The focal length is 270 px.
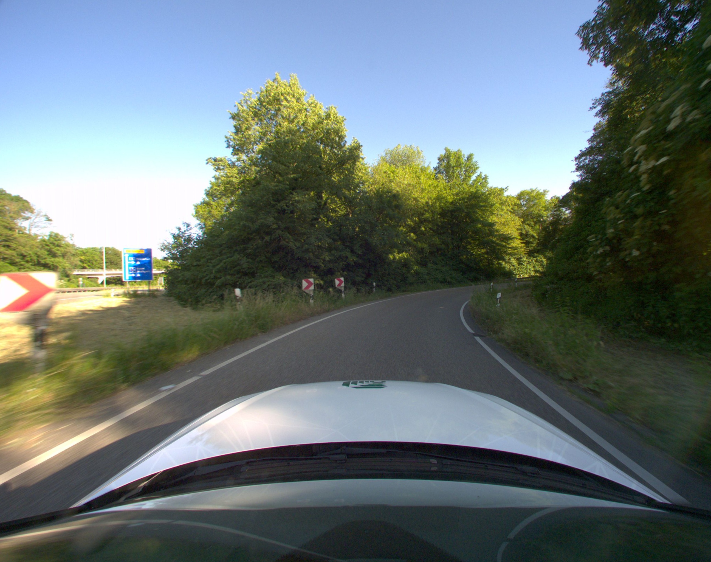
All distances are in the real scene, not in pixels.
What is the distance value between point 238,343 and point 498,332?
19.7ft

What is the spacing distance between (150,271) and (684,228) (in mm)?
41221

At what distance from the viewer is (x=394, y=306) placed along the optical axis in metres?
14.0

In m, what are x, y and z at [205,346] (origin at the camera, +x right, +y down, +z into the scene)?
(-3.03, 1.29, 5.21)

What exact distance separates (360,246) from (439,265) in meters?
15.6

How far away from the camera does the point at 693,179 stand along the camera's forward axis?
584cm

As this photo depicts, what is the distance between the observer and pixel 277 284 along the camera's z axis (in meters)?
17.0

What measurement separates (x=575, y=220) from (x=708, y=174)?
5.74 meters

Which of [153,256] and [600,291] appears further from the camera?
[153,256]

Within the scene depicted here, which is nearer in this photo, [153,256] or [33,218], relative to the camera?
[153,256]

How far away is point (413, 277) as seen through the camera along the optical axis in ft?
98.7

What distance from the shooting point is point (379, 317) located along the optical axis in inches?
408

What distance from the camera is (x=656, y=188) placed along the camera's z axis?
644cm

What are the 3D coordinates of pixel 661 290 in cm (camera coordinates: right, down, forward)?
(822, 31, 727)

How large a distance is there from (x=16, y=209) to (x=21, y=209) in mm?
6476

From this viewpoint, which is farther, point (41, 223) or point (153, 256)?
point (41, 223)

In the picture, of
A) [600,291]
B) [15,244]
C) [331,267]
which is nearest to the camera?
[600,291]

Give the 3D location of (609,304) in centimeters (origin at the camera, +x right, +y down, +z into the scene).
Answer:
(824, 82, 882)

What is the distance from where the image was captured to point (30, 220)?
70.3 meters

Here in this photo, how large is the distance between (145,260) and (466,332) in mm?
37145

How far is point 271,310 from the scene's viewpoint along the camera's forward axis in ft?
26.0

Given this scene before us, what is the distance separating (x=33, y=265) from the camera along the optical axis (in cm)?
7087

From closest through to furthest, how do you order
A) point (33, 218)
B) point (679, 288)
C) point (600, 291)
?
point (679, 288), point (600, 291), point (33, 218)
